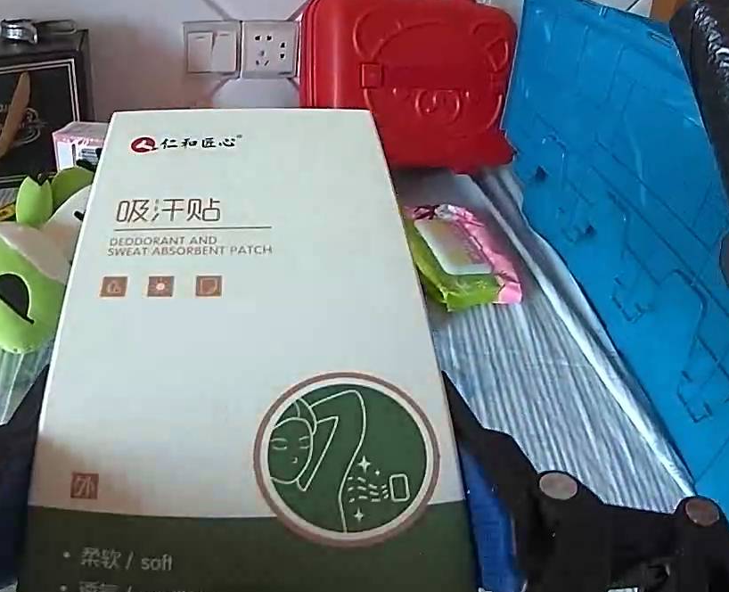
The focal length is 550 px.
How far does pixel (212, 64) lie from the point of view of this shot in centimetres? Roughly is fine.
67 cm or so.

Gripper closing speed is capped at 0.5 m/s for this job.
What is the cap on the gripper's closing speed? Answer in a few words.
0.5 m/s

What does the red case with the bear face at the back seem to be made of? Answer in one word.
Plastic

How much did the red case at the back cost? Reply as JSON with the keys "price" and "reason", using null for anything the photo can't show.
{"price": null, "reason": "The photo does not show what the case cost."}

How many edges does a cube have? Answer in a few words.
Twelve edges

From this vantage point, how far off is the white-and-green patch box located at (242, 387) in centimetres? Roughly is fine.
Roughly 10 cm.

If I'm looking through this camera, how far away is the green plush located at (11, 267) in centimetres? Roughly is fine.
Around 34 cm.

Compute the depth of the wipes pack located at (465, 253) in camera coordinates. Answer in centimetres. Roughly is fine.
It's 57 cm away.

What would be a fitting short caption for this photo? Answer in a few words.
Sweat patch box held by gripper

